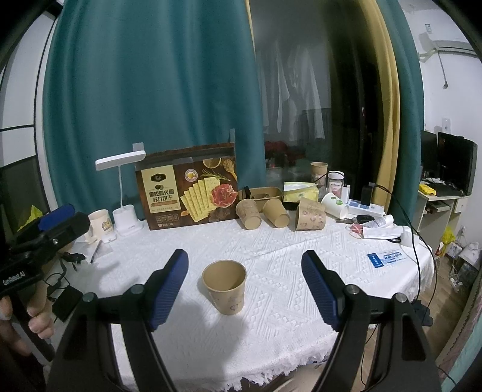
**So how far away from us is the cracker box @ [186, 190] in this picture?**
569 millimetres.

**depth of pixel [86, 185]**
555 millimetres.

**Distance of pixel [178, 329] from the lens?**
255 millimetres.

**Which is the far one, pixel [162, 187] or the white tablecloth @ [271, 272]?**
Pixel [162, 187].

